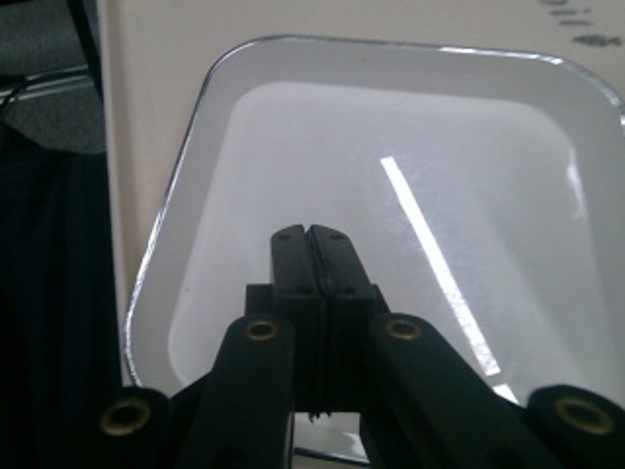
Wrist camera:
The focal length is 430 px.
distance between the surface at <217, 413> and the surface at <500, 182>: 14.6 cm
distance between the surface at <573, 190> and the surface at <147, 49>: 19.1 cm
distance between the surface at <463, 198> and the surface at <528, 296>: 4.0 cm
